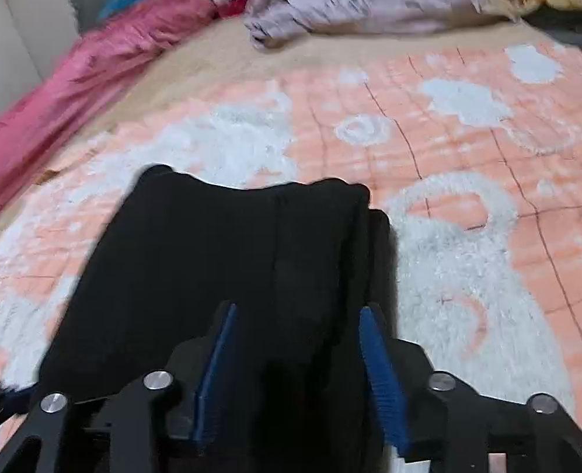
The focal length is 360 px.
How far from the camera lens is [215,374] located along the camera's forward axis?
0.084 metres

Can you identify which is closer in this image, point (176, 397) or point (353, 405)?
point (176, 397)

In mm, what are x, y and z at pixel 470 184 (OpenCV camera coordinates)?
(140, -39, 252)

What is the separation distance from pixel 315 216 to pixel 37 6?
9.648 feet

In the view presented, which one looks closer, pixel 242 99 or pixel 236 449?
pixel 236 449

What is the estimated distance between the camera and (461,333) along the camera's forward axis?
6.84 inches

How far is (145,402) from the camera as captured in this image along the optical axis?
67 mm

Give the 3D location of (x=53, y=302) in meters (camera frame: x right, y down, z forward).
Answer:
(-0.235, 0.067, 0.293)

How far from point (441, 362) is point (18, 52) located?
125.15 inches

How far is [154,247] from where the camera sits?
221mm

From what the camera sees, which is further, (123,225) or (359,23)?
(359,23)

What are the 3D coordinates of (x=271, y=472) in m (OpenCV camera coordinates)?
(-0.009, 0.095, 0.121)

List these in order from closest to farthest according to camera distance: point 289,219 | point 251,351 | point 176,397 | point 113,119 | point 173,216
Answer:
1. point 176,397
2. point 251,351
3. point 289,219
4. point 173,216
5. point 113,119

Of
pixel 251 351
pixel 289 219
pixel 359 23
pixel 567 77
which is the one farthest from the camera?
pixel 359 23

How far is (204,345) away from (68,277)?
0.300m

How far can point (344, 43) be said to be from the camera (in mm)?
621

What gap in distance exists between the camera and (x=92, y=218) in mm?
383

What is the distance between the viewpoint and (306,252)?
0.188 m

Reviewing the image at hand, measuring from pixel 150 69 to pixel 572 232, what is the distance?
119.2 centimetres

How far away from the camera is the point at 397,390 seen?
0.074 metres

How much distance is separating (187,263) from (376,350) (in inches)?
5.63

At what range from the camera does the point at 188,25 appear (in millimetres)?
1258

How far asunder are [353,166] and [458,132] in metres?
0.111
